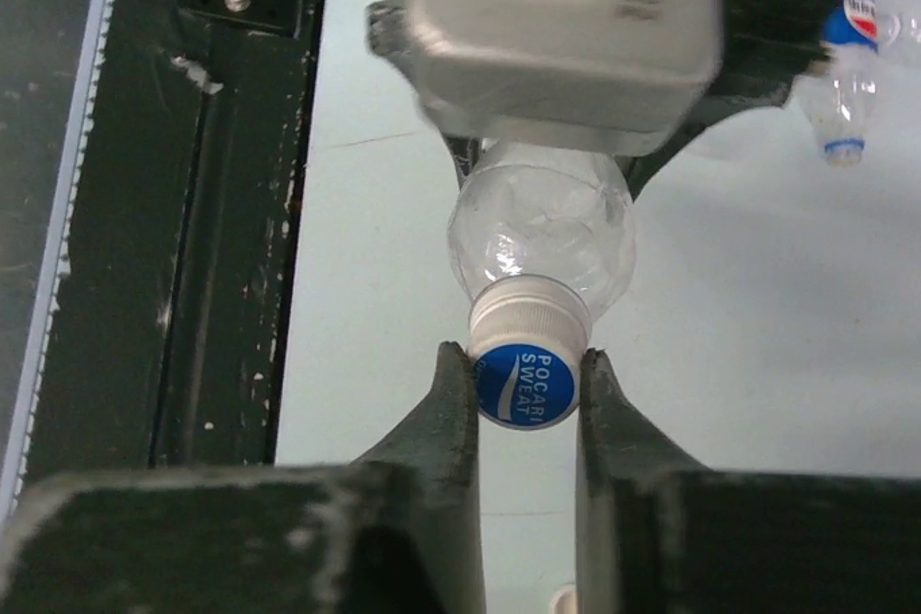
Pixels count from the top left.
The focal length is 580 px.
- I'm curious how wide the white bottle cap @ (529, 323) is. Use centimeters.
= 2.6
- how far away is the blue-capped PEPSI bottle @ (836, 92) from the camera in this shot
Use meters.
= 0.495
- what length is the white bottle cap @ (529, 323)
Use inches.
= 1.5
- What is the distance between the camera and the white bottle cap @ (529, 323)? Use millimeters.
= 131
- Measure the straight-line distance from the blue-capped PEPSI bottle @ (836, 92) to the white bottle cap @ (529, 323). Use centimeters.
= 48.0
